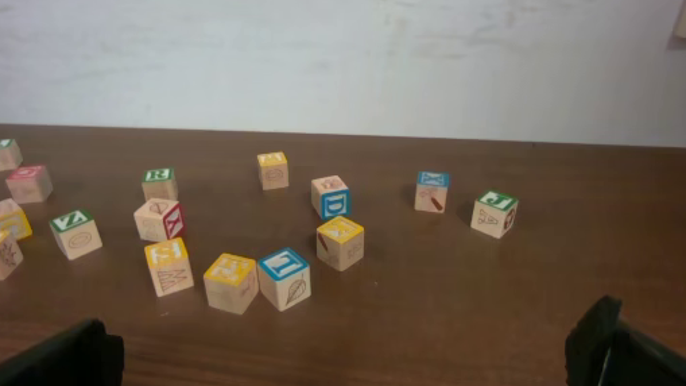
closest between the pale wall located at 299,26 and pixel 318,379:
pixel 318,379
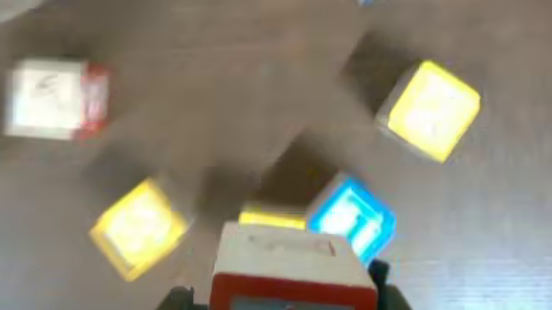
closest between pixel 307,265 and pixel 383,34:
pixel 307,265
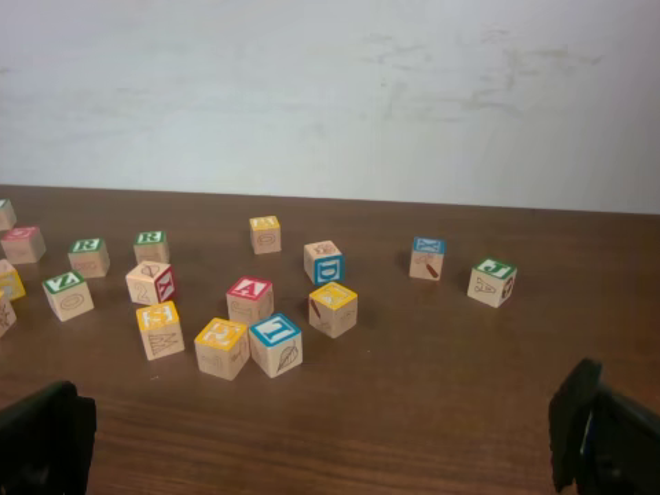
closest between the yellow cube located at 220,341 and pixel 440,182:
the yellow cube located at 220,341
